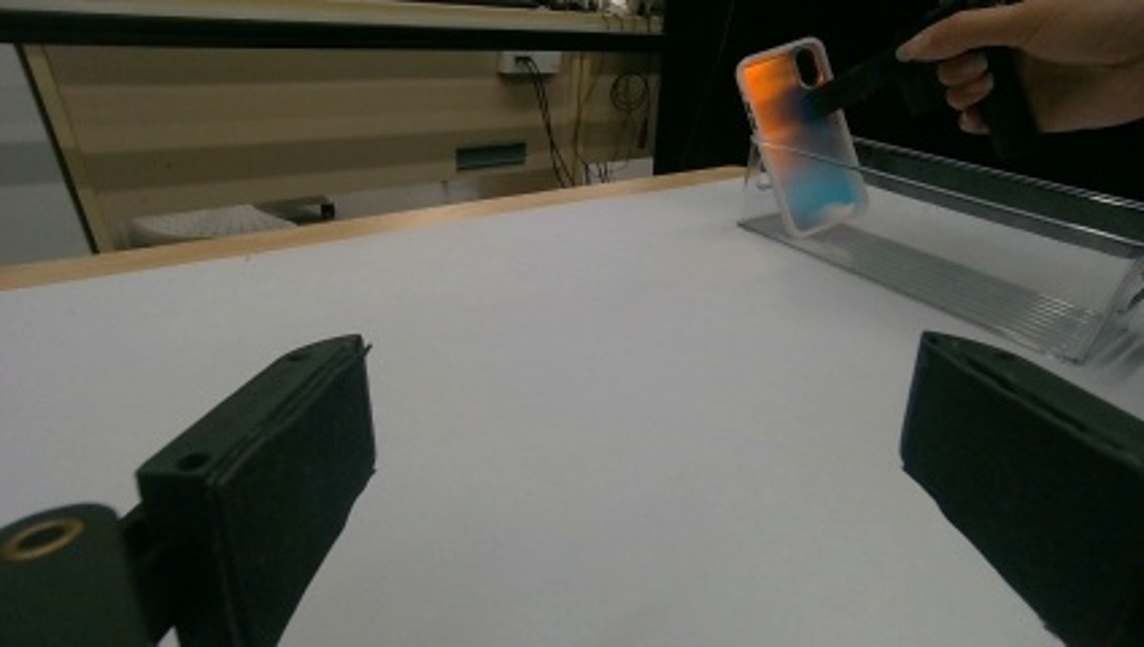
The true length of the phone case at (805,138), not its pixel size, is 5.6 inches.
The estimated depth of the phone case at (805,138) from the camera is 18.0 inches.
